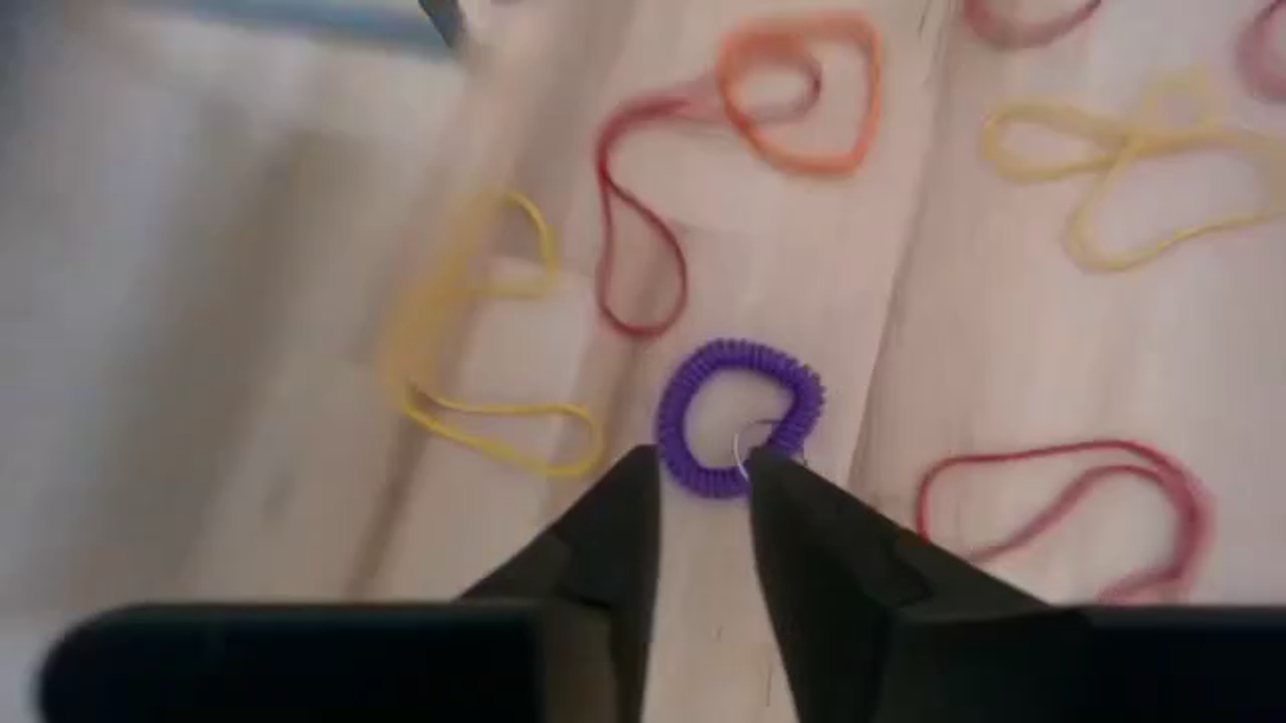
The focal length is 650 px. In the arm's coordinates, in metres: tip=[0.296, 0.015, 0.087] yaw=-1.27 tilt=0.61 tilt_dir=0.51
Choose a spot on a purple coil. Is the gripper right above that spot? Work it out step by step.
Purple coil: at (716, 483)
Going straight down, the gripper lands at: (728, 505)
Error right in the image ≈ -0.003 m
Error up in the image ≈ 0.007 m
Image right, in the arm's axes = (cos(yaw), sin(yaw)) = (cos(-1.27), sin(-1.27)) = (0.296, -0.955)
Image up, in the arm's axes = (-sin(yaw), cos(yaw)) = (0.955, 0.296)
Move = error right · image right + error up · image up = -0.003 · (0.296, -0.955) + 0.007 · (0.955, 0.296) = (0.006, 0.005) m
Target = tip + move = (0.296, 0.015) + (0.006, 0.005) = (0.302, 0.020) m
Distance to move = √(0.006² + 0.005²) = 0.008 m
Lined up (within 0.02 m)? 0.008 < 0.02, so yes
